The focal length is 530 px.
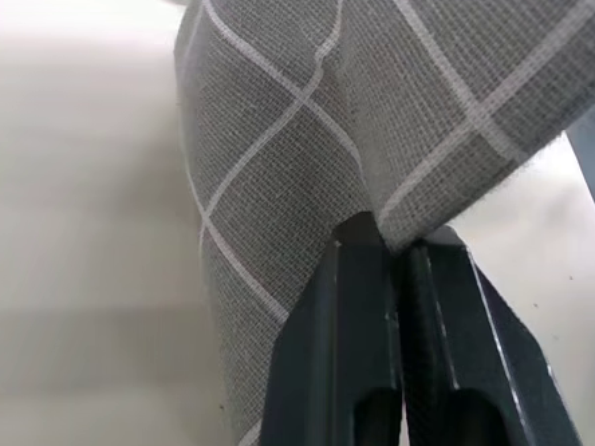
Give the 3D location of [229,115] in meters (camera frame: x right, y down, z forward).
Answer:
(-0.015, -0.024, 0.119)

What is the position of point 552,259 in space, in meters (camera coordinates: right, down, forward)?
(0.117, 0.017, 0.233)

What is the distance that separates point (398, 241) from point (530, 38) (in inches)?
1.26

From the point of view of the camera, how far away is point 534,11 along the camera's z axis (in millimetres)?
60

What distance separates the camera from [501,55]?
2.46 inches

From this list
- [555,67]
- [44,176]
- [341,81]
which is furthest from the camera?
[44,176]

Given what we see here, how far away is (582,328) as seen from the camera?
0.677ft

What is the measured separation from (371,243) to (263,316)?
0.048m

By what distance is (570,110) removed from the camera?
0.059m

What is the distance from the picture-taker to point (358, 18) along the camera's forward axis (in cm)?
8.7

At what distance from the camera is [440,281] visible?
0.218 ft

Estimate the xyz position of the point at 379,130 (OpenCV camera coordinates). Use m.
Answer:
(0.012, -0.014, 0.079)

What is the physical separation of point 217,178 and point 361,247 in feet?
0.194

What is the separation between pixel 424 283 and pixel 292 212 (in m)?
0.048

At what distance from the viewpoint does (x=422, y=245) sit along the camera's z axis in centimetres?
7.2

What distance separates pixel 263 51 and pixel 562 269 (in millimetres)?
182

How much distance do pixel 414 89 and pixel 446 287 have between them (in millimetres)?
28

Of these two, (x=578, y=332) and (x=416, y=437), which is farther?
(x=578, y=332)

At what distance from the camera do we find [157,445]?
12.4 centimetres

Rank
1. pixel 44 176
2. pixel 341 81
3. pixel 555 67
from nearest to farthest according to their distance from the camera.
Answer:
pixel 555 67, pixel 341 81, pixel 44 176

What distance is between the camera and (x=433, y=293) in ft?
0.214

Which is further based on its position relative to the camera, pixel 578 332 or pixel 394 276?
pixel 578 332

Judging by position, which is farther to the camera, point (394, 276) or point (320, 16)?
point (320, 16)
